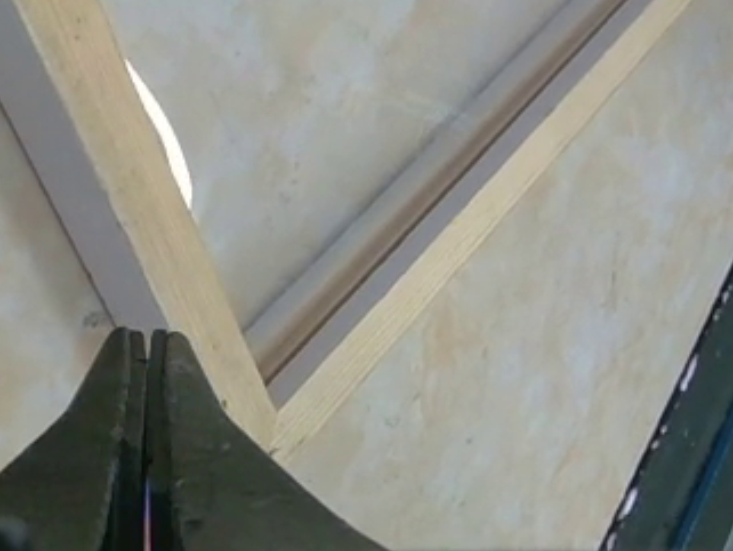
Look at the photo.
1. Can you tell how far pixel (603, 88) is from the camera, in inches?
12.3 inches.
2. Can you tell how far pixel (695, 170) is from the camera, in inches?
16.7 inches.
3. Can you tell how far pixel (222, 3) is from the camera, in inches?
8.1 inches.
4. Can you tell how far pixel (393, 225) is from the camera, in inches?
10.5 inches.
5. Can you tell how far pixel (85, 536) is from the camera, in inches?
2.9 inches.
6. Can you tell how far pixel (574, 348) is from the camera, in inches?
14.8 inches.
